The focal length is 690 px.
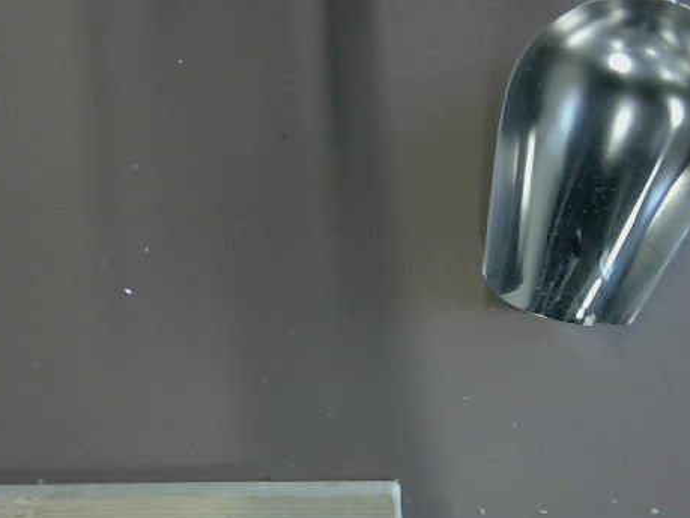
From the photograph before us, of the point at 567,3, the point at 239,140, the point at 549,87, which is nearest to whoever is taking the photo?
the point at 549,87

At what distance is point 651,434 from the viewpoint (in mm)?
326

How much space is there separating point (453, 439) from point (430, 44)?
0.193 meters

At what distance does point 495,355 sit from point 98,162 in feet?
0.728

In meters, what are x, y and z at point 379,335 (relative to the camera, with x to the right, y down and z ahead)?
(0.017, 0.038, 0.344)

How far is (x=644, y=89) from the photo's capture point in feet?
0.932

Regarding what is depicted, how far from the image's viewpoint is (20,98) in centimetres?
36.6

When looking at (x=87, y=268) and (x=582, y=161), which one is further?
(x=87, y=268)

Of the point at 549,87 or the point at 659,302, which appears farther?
the point at 659,302

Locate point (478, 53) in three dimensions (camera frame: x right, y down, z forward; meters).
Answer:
(0.064, -0.099, 0.327)

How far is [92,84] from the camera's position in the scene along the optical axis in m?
0.360

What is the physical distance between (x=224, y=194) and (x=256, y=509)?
154 mm

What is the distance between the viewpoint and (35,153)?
36.7cm

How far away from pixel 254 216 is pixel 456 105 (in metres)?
0.114

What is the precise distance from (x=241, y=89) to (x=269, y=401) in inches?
6.18

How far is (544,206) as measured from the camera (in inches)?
11.96

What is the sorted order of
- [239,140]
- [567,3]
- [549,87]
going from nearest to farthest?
[549,87], [567,3], [239,140]

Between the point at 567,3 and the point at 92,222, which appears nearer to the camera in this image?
the point at 567,3

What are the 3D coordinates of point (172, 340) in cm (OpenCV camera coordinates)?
(-8.7, 4.1, 36.2)

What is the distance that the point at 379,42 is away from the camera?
13.17 inches

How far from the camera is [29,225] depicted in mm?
370

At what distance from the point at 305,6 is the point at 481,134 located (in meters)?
0.107

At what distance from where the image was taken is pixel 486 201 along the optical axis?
1.088ft
